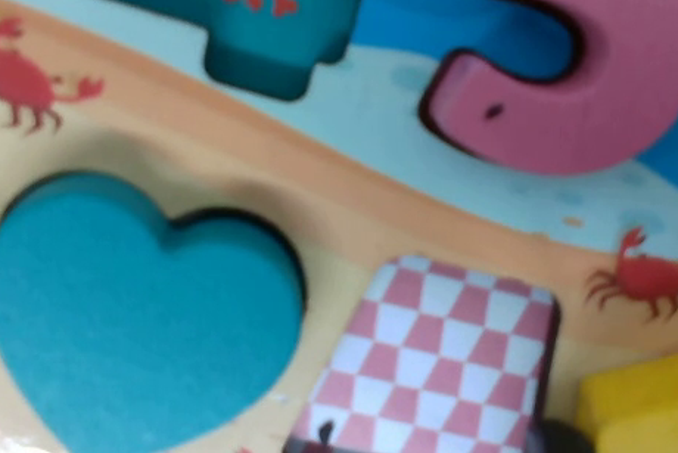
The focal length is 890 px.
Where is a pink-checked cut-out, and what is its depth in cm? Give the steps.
Position in the image: (438, 374)
Endpoints: (332, 360), (541, 409)
Size in the image = √((541 - 332)² + (409 - 360)²) = 215 px
Actual size ≈ 2.8 cm
Depth = focal length · actual size / size in the image = 890 · 2.8 / 215 = 11.6 cm
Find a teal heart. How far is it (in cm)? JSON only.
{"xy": [126, 315], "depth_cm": 9.5}
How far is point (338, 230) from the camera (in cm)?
10.0
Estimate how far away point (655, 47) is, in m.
0.090
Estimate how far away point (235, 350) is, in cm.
9.7
